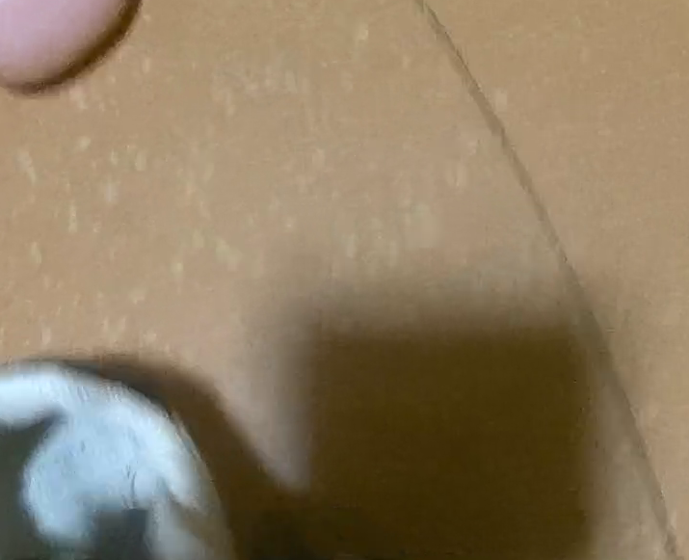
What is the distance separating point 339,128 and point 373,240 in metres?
0.035

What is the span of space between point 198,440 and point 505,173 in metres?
0.113

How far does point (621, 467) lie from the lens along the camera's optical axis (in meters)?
0.177

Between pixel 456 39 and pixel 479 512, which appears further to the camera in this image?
pixel 456 39

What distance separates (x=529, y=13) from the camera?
213 millimetres

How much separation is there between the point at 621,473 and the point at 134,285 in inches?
5.71

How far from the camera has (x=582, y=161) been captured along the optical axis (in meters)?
0.199

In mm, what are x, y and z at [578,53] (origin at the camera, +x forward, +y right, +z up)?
(208, 75, 71)

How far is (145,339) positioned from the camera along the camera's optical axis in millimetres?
195

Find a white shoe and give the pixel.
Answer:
(74, 492)

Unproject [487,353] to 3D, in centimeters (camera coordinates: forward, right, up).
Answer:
(18.7, 3.8, -1.9)

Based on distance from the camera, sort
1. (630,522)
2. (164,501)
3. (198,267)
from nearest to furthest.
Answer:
(164,501) → (630,522) → (198,267)

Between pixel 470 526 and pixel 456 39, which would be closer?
pixel 470 526

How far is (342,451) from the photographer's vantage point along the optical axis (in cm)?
18.3

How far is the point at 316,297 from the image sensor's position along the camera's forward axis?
194 millimetres

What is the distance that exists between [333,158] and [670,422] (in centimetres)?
11.9

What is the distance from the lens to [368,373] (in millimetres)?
188

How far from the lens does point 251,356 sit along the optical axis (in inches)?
7.54
